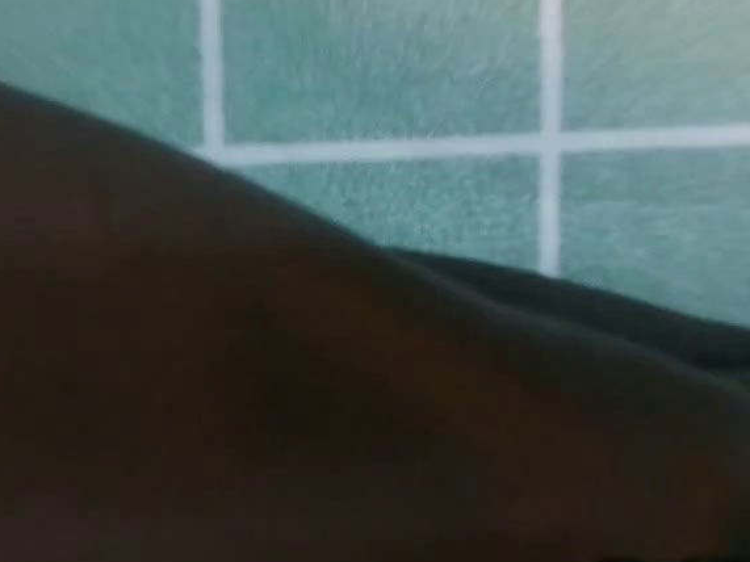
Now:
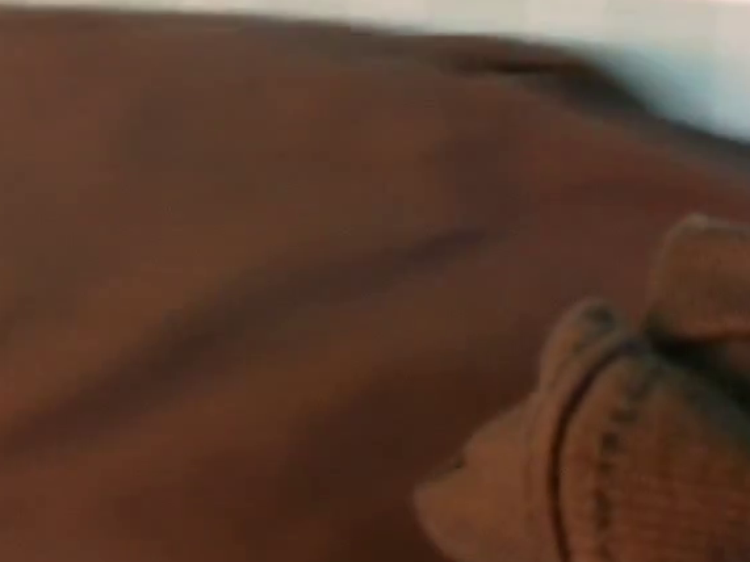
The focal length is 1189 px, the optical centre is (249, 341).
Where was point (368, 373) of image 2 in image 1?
out of view
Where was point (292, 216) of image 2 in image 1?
out of view
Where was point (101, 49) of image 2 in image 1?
out of view
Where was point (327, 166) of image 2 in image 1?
out of view
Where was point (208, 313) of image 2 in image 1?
out of view
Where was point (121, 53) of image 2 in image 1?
out of view
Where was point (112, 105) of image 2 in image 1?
out of view
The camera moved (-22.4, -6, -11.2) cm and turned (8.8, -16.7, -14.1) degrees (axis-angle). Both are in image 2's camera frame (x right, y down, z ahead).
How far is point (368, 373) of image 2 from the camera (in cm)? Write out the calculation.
Same point in image 1: out of view, so can't triangulate
Depth: about 32.0 cm
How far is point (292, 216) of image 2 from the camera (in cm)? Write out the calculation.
Same point in image 1: out of view, so can't triangulate
Depth: about 33.8 cm
